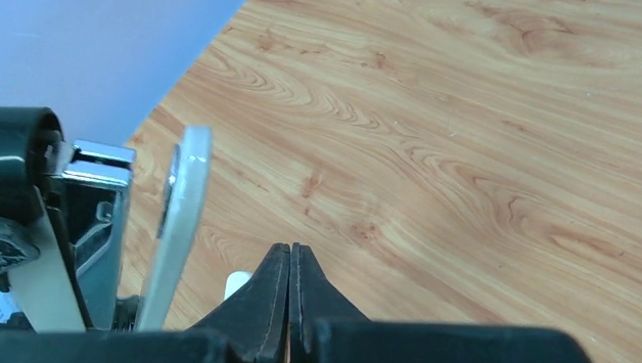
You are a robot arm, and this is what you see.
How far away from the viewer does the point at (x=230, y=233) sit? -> Roughly 0.509 meters from the viewpoint.
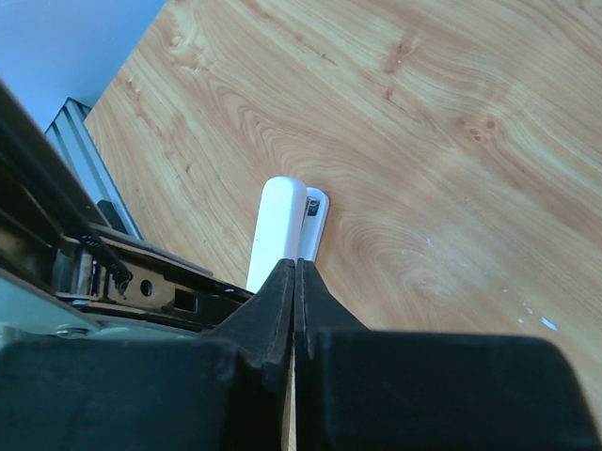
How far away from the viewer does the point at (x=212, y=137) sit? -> Roughly 0.393 meters from the viewpoint.
